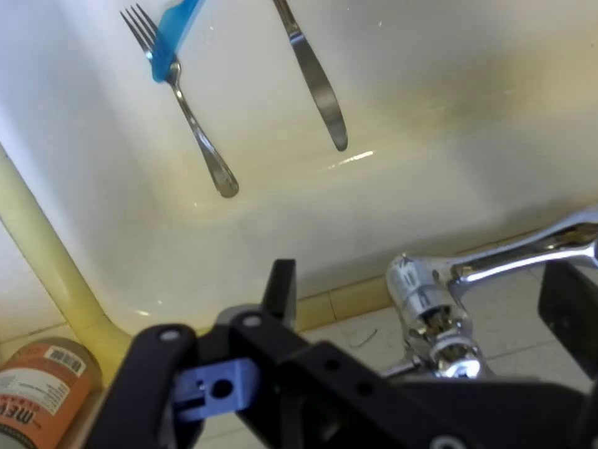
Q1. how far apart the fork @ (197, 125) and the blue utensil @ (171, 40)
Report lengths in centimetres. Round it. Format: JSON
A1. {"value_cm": 9}

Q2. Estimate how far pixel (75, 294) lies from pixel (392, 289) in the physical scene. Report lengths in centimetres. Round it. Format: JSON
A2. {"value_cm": 28}

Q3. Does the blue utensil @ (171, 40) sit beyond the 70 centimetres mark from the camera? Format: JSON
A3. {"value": false}

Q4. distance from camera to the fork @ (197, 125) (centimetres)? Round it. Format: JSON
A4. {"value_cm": 50}

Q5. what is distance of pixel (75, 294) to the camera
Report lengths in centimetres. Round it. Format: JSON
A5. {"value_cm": 40}

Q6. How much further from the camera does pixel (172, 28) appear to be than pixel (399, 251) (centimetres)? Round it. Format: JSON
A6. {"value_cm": 6}

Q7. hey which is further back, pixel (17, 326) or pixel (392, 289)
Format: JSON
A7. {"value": "pixel (17, 326)"}

